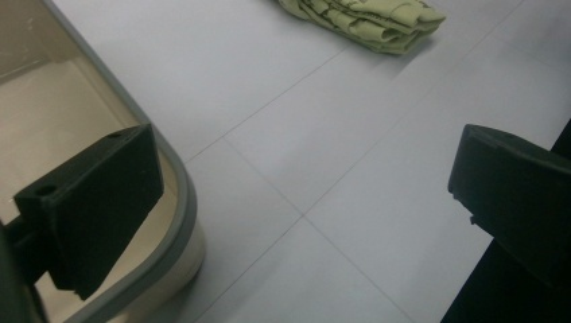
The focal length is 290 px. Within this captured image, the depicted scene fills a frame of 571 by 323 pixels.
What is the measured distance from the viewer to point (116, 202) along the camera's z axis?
70mm

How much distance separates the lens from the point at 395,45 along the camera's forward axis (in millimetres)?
283

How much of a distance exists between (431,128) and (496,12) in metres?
0.210

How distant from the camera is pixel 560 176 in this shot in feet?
0.197

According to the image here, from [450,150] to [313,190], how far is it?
0.125 m

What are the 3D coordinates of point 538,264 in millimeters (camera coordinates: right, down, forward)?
(57, 23, 66)

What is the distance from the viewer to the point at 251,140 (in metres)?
0.240

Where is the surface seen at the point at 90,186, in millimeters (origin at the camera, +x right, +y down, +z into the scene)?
(-42, 5, 62)

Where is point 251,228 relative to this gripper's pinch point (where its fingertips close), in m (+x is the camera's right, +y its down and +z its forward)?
(-0.029, 0.051, 0.098)

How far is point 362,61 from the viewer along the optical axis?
0.961 ft

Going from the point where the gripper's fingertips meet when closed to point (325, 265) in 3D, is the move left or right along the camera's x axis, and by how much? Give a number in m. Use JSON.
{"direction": "right", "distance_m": 0.022}

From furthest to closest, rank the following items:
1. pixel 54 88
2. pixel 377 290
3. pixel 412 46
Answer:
pixel 412 46 > pixel 54 88 > pixel 377 290

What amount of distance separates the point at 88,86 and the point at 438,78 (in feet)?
1.067

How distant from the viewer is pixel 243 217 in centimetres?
20.8

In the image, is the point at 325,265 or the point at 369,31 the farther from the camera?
the point at 369,31

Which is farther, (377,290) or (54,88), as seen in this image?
(54,88)

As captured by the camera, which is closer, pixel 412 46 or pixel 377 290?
pixel 377 290

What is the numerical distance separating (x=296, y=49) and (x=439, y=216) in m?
0.203

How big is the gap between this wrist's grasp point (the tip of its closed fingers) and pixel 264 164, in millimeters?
125

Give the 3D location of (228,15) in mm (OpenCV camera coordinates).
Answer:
(-62, -159, 316)

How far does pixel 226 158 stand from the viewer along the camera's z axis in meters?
0.231

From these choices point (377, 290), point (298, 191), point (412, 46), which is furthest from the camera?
point (412, 46)

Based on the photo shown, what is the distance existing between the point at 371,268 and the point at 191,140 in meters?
0.165

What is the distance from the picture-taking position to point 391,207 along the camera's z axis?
218 mm

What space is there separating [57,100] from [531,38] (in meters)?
0.482

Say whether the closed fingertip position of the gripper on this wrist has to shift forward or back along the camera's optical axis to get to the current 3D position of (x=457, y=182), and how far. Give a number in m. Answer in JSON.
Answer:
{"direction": "back", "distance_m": 0.023}

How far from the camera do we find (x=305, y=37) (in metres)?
0.306
